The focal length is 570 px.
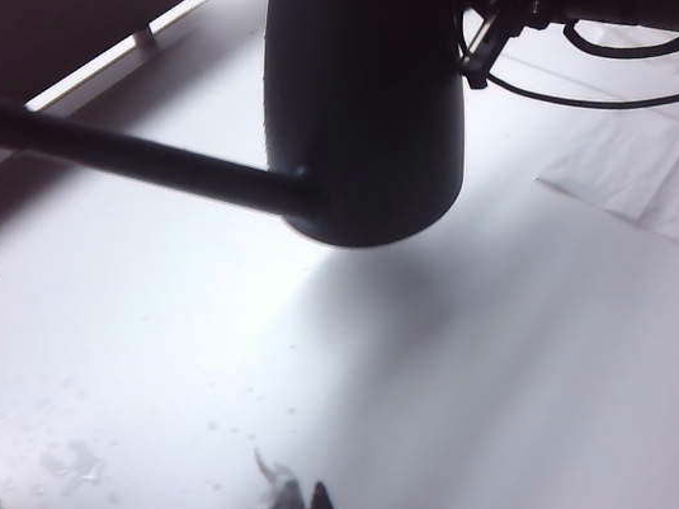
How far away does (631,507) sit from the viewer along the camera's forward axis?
1.156 feet

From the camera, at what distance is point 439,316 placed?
1.466 ft

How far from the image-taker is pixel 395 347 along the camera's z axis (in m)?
0.435

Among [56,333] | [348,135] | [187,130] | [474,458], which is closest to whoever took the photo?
[348,135]

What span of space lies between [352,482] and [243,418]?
0.301ft

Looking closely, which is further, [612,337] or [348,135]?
[612,337]

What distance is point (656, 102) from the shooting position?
555 mm

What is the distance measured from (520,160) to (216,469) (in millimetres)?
373

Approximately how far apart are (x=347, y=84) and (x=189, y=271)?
25.2 cm

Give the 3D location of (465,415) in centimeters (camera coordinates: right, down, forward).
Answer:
(8.8, 11.3, 39.8)

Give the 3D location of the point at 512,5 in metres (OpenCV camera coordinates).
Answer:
(0.098, -0.142, 0.332)

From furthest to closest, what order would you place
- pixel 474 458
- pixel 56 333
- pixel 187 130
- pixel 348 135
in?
pixel 187 130, pixel 56 333, pixel 474 458, pixel 348 135

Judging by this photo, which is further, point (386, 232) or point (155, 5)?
point (155, 5)

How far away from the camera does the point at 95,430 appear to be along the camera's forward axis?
0.419 meters

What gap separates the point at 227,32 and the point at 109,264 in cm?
33.9

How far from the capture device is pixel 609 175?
515mm

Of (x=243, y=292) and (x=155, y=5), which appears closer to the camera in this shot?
(x=243, y=292)

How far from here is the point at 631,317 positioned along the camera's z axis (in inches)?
16.90

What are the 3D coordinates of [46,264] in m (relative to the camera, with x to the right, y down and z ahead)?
(-0.256, 0.009, 0.516)

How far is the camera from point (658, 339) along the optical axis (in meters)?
0.417

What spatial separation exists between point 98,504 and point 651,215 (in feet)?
1.577

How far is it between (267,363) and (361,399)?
0.078 metres

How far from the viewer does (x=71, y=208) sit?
1.819 ft
